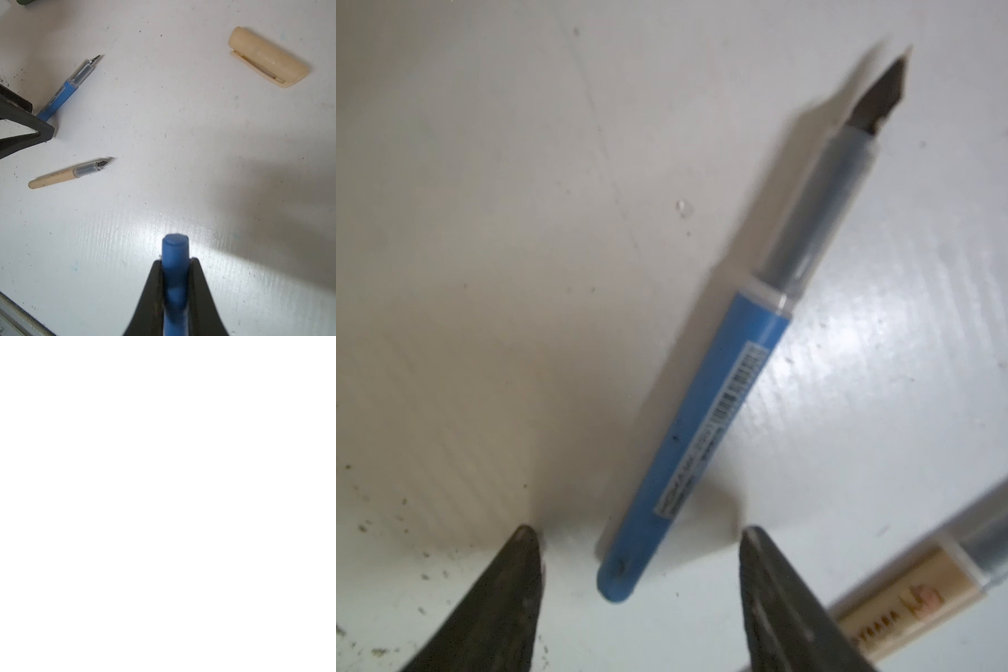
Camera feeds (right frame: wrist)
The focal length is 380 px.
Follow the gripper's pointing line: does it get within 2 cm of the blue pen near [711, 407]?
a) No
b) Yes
a) No
